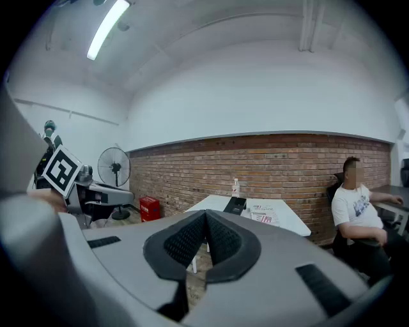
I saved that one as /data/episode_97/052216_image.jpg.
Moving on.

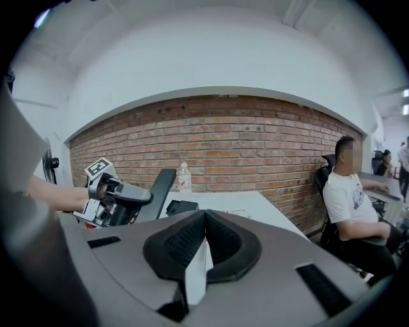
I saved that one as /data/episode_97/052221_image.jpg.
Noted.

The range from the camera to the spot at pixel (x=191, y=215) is 4 inches.
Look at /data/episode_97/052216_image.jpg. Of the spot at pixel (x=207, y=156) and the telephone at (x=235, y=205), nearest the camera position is the telephone at (x=235, y=205).
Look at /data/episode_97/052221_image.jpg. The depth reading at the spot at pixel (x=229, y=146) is 25 inches.
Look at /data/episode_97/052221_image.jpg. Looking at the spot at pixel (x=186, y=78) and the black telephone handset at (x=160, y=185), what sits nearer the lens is the black telephone handset at (x=160, y=185).
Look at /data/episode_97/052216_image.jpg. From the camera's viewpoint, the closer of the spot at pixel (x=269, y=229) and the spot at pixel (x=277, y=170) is the spot at pixel (x=269, y=229).
